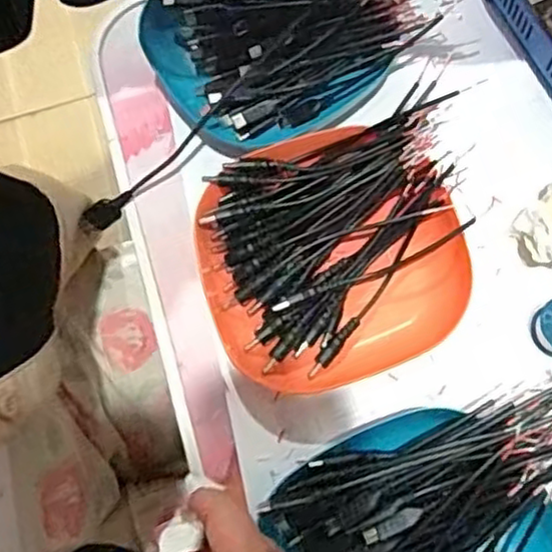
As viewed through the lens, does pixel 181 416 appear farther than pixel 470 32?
No

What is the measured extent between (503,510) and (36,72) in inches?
35.11

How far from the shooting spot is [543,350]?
37.4cm

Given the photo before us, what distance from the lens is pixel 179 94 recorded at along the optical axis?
1.408 ft

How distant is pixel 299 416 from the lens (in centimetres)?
37.9

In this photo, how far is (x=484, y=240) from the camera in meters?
0.39

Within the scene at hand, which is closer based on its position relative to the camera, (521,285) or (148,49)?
(521,285)

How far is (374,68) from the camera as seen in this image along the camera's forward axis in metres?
0.40

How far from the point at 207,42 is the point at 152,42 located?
1.31 inches

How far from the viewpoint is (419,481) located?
1.093 ft

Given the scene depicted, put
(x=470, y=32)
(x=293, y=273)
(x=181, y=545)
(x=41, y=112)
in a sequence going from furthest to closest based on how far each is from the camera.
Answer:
(x=41, y=112)
(x=470, y=32)
(x=293, y=273)
(x=181, y=545)

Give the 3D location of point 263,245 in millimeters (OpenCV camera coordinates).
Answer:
(-5, -17, 380)

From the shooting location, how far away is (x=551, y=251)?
0.37 m

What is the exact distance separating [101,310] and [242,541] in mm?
263

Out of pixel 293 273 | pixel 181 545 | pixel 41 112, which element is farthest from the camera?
pixel 41 112

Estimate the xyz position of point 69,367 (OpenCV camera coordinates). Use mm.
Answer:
(-130, 56, 484)

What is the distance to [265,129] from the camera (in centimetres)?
41.3

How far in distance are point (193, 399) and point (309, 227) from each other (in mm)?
109

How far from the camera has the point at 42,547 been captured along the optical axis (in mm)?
412

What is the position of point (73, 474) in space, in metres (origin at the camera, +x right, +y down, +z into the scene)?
(-0.115, 0.114, 0.449)

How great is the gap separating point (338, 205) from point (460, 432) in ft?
0.44

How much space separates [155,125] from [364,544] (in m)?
0.27

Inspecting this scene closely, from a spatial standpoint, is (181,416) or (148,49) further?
(148,49)
